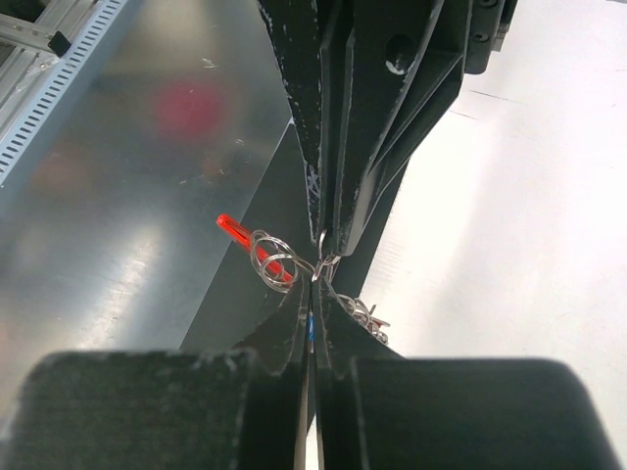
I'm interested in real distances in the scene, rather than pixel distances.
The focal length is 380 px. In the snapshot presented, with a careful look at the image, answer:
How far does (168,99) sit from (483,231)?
44.8 cm

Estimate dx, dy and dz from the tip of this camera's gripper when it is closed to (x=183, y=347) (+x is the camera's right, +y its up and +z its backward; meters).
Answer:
(-0.143, -0.100, -0.270)

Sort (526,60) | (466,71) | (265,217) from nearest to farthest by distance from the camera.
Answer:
1. (466,71)
2. (265,217)
3. (526,60)

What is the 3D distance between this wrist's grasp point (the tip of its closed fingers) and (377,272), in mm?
296

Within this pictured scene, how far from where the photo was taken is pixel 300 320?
99mm

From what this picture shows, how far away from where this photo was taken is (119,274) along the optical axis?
0.453m

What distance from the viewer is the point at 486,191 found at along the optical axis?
45.7cm

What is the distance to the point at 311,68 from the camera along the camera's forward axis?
10.6 centimetres

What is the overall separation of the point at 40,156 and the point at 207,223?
265mm

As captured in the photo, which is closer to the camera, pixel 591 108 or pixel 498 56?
pixel 591 108

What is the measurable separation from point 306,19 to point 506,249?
1.336 feet

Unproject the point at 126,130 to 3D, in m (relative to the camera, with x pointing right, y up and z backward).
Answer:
(-0.256, 0.149, -0.518)

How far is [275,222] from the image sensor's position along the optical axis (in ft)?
1.500

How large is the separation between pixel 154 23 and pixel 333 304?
0.632 metres

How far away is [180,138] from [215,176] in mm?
79

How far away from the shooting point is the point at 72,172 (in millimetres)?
503

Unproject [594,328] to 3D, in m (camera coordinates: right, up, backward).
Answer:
(0.296, -0.094, -0.401)

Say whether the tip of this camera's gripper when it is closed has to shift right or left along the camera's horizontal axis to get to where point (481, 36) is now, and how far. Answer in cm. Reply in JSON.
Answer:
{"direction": "right", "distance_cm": 5.5}

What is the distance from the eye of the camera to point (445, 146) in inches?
18.89

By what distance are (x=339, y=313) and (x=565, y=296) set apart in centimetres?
41.0

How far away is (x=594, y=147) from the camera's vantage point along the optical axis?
0.465 m

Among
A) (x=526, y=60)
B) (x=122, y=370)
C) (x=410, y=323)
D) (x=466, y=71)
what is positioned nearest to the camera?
(x=122, y=370)

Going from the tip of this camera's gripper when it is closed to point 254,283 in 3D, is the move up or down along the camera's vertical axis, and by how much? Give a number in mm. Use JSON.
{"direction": "down", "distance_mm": 32}

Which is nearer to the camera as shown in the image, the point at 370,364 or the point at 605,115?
the point at 370,364

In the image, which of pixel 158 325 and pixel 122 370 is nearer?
pixel 122 370

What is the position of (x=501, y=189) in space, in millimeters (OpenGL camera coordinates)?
(224, 61, -456)

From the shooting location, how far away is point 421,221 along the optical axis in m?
0.451
